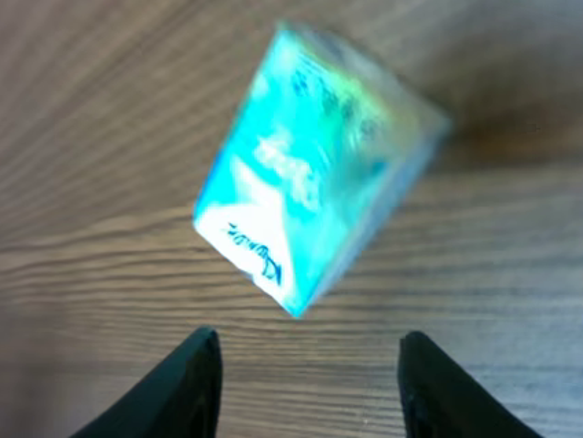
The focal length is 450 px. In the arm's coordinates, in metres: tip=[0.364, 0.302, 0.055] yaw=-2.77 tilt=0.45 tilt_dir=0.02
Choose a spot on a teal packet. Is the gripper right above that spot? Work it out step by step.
Teal packet: pixel (337, 134)
Where the gripper would land: (390, 247)
Offset right in the picture: about -0.008 m
Offset up in the picture: about 0.041 m
Picture right, in the arm's axes = (cos(yaw), sin(yaw)) = (cos(-2.77), sin(-2.77)) = (-0.932, -0.363)
Picture up, in the arm's axes = (-sin(yaw), cos(yaw)) = (0.363, -0.932)
Move = offset right * picture right + offset up * picture up = -0.008 * (-0.932, -0.363) + 0.041 * (0.363, -0.932) = (0.022, -0.035) m
Goal = tip + move = (0.364, 0.302) + (0.022, -0.035) = (0.386, 0.267) m
Distance to move = sqrt(0.022^2 + (-0.035)^2) = 0.041 m
Lined up (within 0.02 m)? 0.041 >= 0.02, so no
